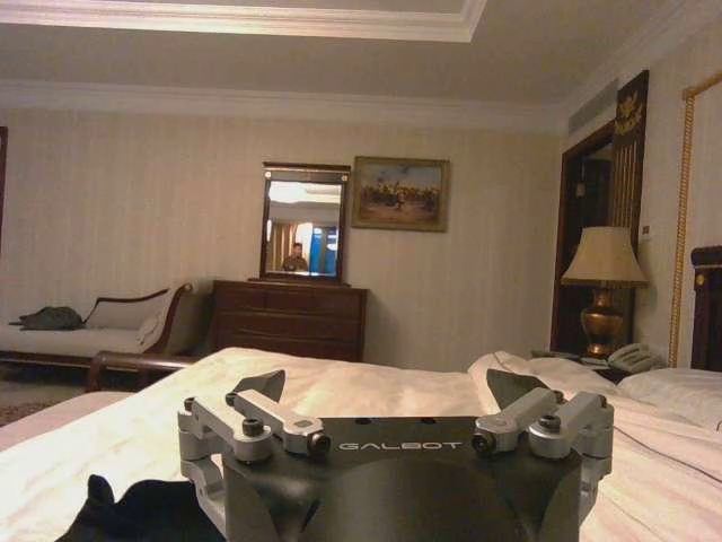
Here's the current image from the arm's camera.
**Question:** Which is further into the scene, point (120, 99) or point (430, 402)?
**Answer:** Between point (120, 99) and point (430, 402), the object deeper in the scene is point (120, 99).

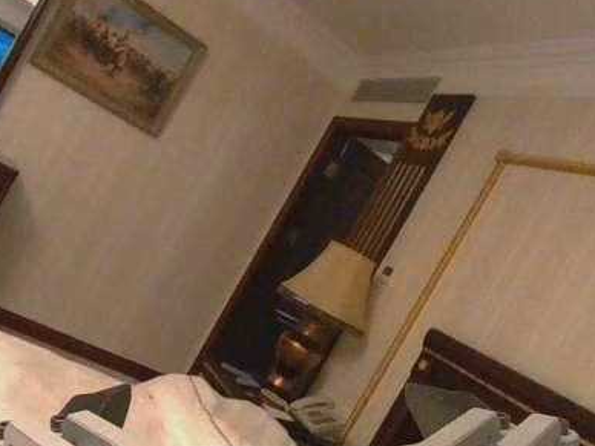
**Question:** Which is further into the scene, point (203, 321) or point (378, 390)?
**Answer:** Between point (203, 321) and point (378, 390), the object deeper in the scene is point (203, 321).

